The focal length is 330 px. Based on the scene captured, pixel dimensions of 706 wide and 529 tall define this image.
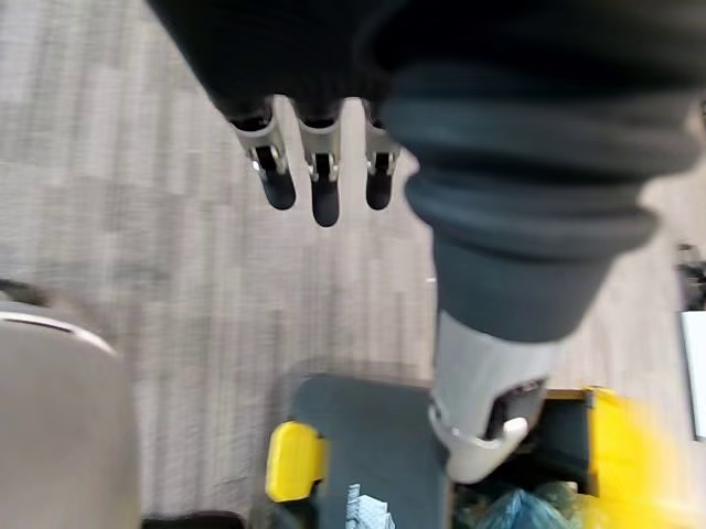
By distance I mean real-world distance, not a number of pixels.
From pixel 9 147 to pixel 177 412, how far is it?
0.406m

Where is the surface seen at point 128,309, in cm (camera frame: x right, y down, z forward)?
(-33.0, 5.0, 47.1)

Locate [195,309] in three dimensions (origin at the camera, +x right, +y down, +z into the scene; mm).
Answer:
(-261, 55, 521)

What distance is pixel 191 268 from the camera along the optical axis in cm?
52.3

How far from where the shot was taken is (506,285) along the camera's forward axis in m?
0.106

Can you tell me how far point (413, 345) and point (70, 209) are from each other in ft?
2.169

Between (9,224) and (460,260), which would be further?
(9,224)

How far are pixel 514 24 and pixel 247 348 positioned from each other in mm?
572

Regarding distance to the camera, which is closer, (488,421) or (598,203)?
(598,203)

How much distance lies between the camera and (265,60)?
71 millimetres

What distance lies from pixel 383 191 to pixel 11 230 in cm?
48.7

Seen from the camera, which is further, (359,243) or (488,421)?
(359,243)

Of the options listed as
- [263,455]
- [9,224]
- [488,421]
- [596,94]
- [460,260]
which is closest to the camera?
[596,94]

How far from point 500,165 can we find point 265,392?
57.5 centimetres

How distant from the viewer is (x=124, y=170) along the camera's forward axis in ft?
1.582

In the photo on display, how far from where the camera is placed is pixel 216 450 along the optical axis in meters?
0.519

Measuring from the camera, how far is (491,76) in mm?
71

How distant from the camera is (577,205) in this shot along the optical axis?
8.5cm

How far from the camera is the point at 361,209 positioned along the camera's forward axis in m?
0.737

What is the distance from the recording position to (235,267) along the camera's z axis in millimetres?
562

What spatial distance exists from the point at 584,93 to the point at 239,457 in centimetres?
62.3

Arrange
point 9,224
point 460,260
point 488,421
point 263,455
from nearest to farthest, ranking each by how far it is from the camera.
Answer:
point 460,260 < point 488,421 < point 9,224 < point 263,455

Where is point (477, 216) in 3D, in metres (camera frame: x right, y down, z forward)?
(0.031, -0.015, 0.090)
